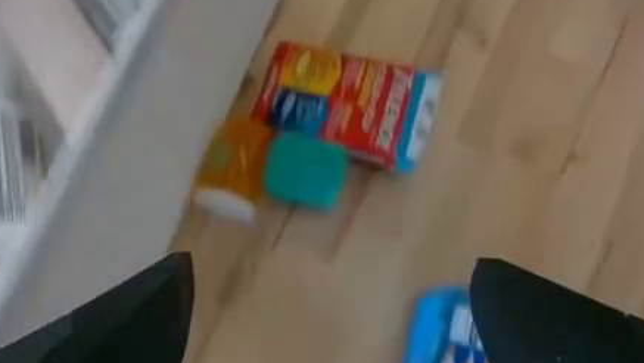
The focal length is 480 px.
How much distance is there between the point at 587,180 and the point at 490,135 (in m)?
0.09

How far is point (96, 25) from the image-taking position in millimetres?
339

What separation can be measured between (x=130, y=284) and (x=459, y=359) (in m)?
0.29

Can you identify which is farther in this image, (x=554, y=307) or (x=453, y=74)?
(x=453, y=74)

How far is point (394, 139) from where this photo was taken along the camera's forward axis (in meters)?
0.36

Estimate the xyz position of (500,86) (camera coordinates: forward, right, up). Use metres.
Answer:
(0.422, 0.152, 0.081)

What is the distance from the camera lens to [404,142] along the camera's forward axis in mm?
364

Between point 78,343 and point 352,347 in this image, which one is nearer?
point 78,343

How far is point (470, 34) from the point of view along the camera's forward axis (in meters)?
0.43

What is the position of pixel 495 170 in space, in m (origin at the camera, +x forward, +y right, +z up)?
(0.400, 0.141, 0.009)

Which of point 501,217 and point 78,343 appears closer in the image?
point 78,343

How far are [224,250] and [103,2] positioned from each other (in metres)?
0.20

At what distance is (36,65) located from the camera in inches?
12.57

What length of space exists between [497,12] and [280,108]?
0.22 m

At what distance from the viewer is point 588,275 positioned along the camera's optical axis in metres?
0.38

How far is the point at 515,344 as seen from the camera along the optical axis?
9.0 cm

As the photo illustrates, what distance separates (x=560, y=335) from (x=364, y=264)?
292mm

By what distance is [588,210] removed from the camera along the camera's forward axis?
39.9 centimetres

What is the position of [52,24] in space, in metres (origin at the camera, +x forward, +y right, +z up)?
(0.334, -0.196, 0.114)

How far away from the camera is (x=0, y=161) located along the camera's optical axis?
0.904ft

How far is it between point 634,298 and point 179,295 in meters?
0.40
